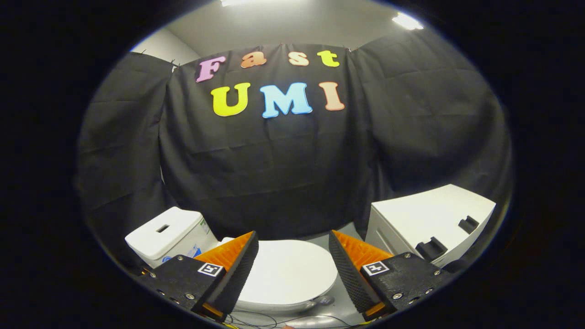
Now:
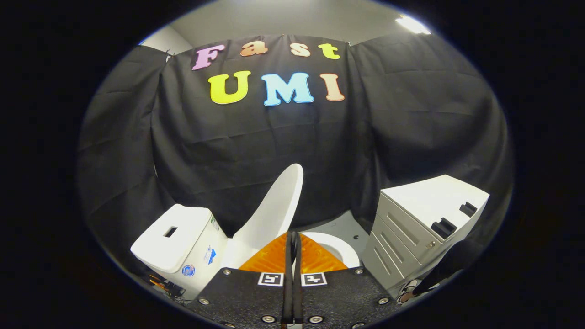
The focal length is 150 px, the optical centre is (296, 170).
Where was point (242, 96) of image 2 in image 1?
[242, 108]
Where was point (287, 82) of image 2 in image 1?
[285, 93]
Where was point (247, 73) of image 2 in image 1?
[247, 85]
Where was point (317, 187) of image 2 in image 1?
[317, 198]
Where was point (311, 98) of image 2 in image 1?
[310, 109]
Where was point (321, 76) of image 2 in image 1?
[320, 85]
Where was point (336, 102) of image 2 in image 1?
[336, 111]
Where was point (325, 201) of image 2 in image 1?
[326, 212]
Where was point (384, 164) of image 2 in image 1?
[387, 174]
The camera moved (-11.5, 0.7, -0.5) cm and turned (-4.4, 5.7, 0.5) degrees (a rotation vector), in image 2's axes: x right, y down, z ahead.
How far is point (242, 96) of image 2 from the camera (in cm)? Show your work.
In image 1: (242, 108)
Lens distortion: too large to triangulate
Depth: about 89.7 cm
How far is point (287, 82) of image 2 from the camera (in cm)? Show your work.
In image 1: (285, 93)
Lens distortion: too large to triangulate
Depth: about 93.3 cm
